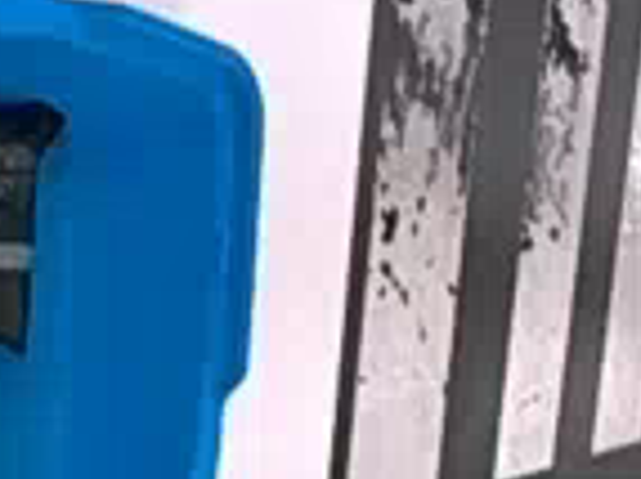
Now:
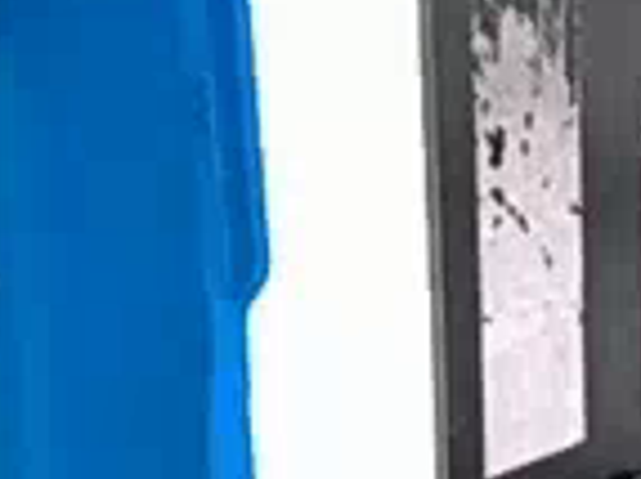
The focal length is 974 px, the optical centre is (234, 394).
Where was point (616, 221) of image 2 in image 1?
[486, 304]
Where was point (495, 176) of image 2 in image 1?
[385, 251]
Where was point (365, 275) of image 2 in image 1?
[293, 364]
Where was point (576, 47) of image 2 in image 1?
[470, 144]
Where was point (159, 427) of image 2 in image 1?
[149, 475]
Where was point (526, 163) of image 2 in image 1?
[414, 243]
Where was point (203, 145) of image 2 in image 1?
[214, 281]
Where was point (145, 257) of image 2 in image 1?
[158, 351]
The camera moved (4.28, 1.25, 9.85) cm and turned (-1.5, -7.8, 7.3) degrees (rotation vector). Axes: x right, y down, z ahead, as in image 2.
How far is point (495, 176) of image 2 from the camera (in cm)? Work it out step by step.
Match in image 1: (385, 251)
Lens distortion: small
Without the rotation = (385, 251) rotated by (1.5, 7.8, -7.3) degrees = (503, 193)
Shift in y = 193 − 176 = 17 px
Pixels from centre = 193 − 394 = -201 px
Depth = (focal length × move down − pixels from centre × move ahead) / shift = (974 × 1.25 − (-201) × 9.85) / 17 = (1217.5 − (-1979.85)) / 17 = 3197.35 / 17 = 188.1 cm
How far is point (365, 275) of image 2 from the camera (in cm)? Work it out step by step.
Match in image 1: (293, 364)
Lens distortion: small
Without the rotation = (293, 364) rotated by (1.5, 7.8, -7.3) degrees = (422, 322)
Shift in x = 422 − 365 = 57 px
Pixels from centre = 422 − 234 = 188 px
Depth = (focal length × move right − pixels from centre × move ahead) / shift = (974 × 4.28 − 188 × 9.85) / 57 = (4168.72 − 1851.8) / 57 = 2316.92 / 57 = 40.6 cm
